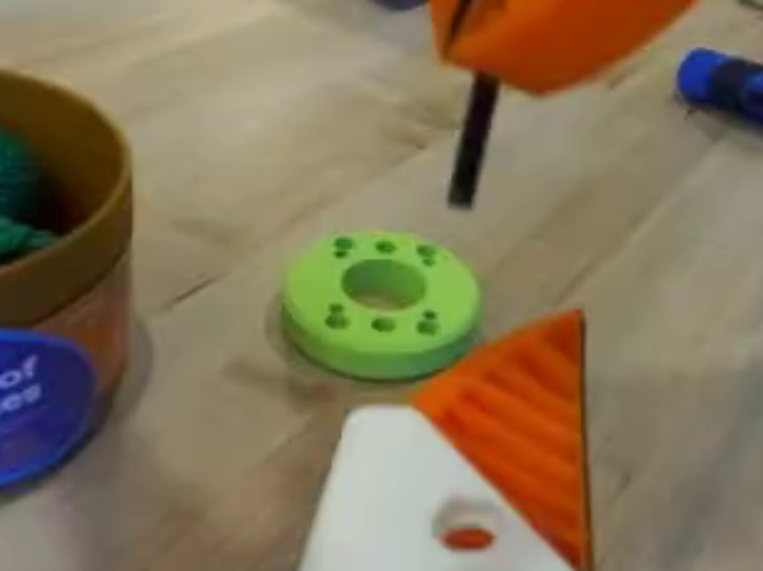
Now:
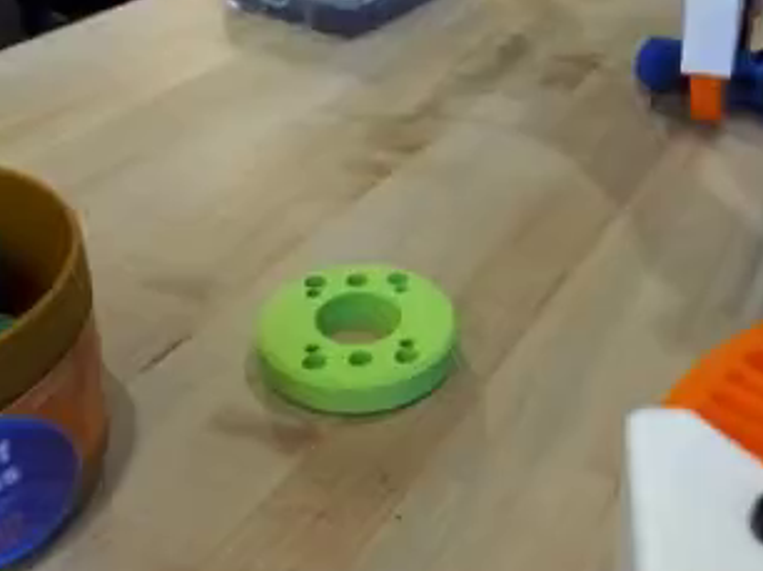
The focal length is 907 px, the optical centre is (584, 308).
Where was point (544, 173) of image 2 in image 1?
[578, 167]
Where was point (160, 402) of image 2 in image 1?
[178, 342]
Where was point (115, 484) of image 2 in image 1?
[127, 417]
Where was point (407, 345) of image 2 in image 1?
[430, 317]
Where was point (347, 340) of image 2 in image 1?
[372, 304]
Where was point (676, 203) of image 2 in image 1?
[705, 214]
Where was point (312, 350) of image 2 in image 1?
[336, 310]
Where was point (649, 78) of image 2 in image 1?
[689, 88]
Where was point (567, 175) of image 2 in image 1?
[600, 172]
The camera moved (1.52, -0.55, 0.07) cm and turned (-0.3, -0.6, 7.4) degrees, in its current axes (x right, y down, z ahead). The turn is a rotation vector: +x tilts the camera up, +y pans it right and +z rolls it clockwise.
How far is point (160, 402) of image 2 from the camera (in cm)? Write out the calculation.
Match in image 1: (178, 342)
Lens distortion: small
With the camera's turn undone = (178, 342) rotated by (0.3, 0.6, -7.4) degrees = (197, 388)
Parallax in x = 197 - 160 = 37 px
Pixels from centre = 197 - 584 = -387 px
Depth = (focal length * move right - pixels from centre * move ahead) / parallax = (907 * 1.52 - (-387) * 0.07) / 37 = (1378.64 - (-27.09)) / 37 = 1405.73 / 37 = 38.0 cm
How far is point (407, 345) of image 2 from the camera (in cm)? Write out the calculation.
Match in image 1: (430, 317)
Lens distortion: small
With the camera's turn undone = (430, 317) rotated by (0.3, 0.6, -7.4) degrees = (442, 331)
Parallax in x = 442 - 407 = 35 px
Pixels from centre = 442 - 584 = -142 px
Depth = (focal length * move right - pixels from centre * move ahead) / parallax = (907 * 1.52 - (-142) * 0.07) / 35 = (1378.64 - (-9.94)) / 35 = 1388.58 / 35 = 39.7 cm
